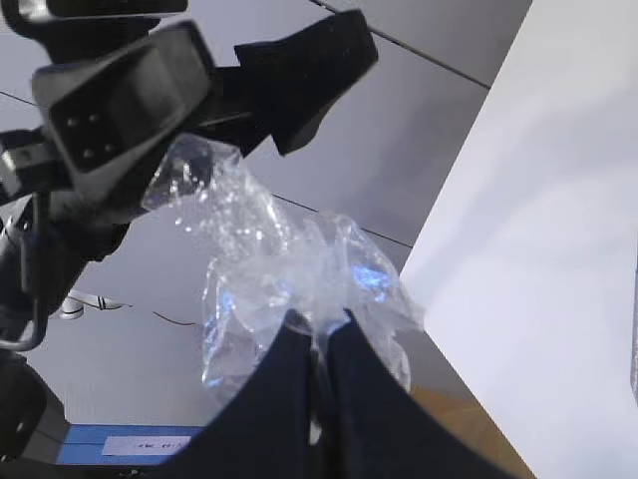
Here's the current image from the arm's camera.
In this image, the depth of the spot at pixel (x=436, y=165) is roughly 46.7 in.
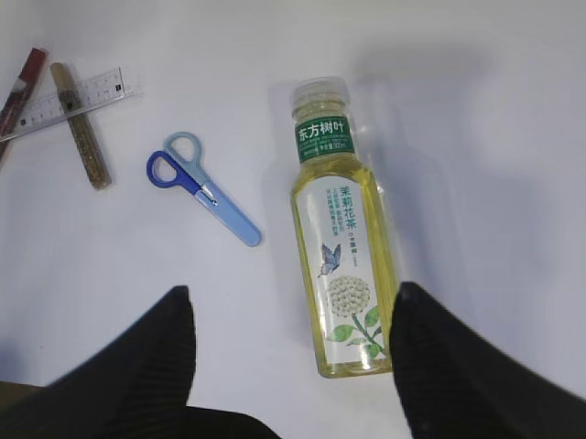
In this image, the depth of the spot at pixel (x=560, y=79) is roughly 12.9 in.
